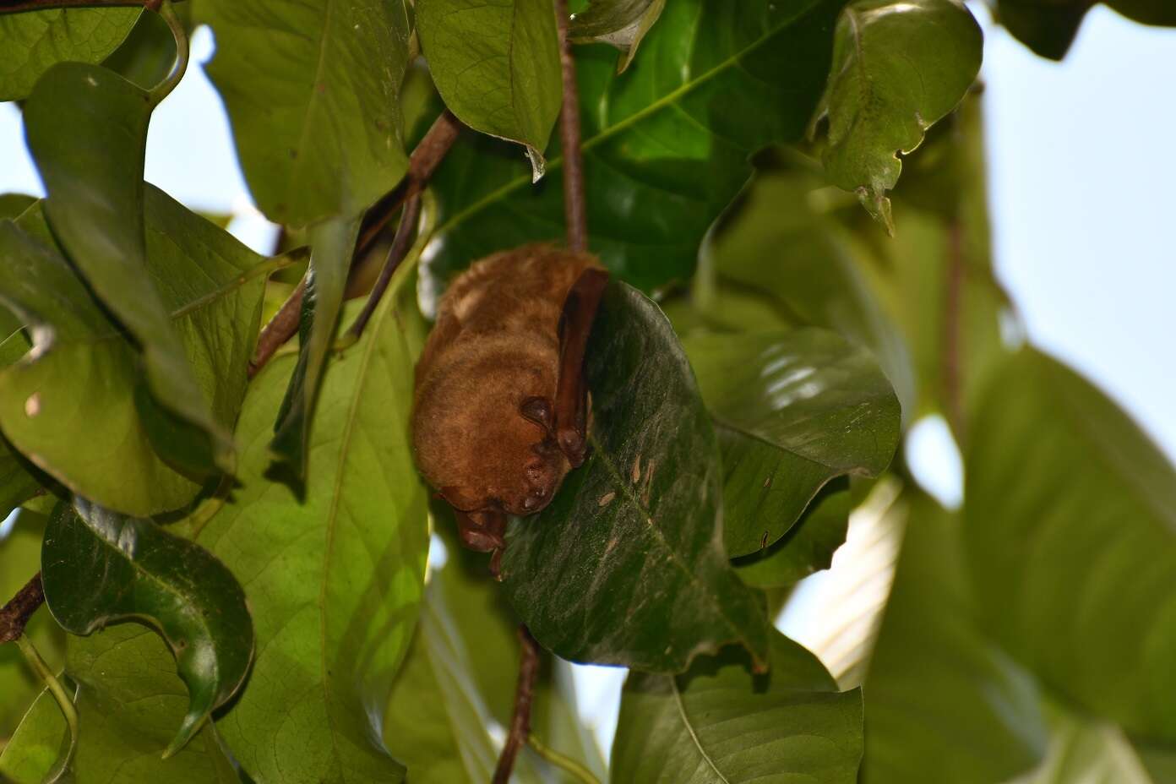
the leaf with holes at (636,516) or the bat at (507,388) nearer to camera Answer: The leaf with holes
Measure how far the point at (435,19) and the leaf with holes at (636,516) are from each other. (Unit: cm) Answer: About 9.9 cm
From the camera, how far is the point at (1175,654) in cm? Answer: About 49.1 cm
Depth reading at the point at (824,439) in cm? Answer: About 32.6 cm
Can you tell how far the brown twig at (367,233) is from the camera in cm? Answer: About 37.6 cm
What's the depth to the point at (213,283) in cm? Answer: About 32.8 cm
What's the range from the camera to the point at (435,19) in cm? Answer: About 32.0 cm
